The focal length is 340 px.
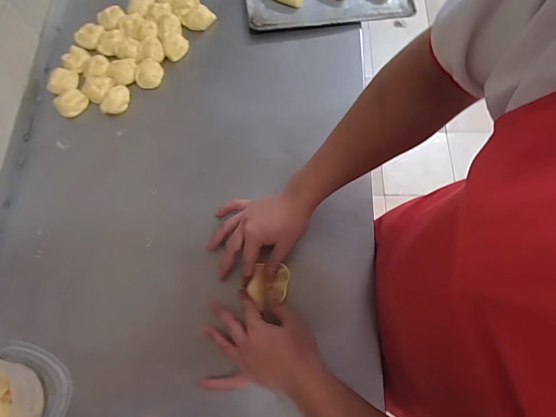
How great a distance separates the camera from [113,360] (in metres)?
0.488

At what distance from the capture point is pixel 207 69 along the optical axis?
66.5 cm

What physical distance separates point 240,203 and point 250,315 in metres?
0.166

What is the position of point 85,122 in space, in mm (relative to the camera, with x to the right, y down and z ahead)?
(-358, -159, 632)

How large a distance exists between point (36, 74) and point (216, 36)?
353mm

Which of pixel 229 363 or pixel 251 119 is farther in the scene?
pixel 251 119

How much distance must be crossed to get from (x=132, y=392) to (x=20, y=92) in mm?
573

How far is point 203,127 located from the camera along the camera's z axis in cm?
61.7

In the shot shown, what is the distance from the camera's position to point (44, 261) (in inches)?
21.38

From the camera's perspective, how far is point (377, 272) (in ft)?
1.650

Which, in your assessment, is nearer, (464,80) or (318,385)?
(464,80)

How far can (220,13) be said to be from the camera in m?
0.684

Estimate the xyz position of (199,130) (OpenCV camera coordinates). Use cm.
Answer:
(-14.2, -14.2, 61.6)

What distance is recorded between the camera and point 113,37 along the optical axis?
66.2 centimetres

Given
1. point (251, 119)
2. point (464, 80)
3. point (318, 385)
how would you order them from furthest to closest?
point (251, 119) > point (318, 385) > point (464, 80)

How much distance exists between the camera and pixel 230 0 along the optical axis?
2.237 ft

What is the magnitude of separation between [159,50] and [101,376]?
0.565 m

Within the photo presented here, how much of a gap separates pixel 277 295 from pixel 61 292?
333mm

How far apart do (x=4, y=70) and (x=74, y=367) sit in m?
0.536

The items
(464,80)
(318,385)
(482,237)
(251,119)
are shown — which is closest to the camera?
(482,237)

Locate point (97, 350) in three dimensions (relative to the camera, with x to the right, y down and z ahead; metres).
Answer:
(-0.261, 0.205, 0.493)

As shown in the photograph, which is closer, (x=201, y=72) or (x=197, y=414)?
(x=197, y=414)

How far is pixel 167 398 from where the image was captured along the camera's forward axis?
47.2 centimetres
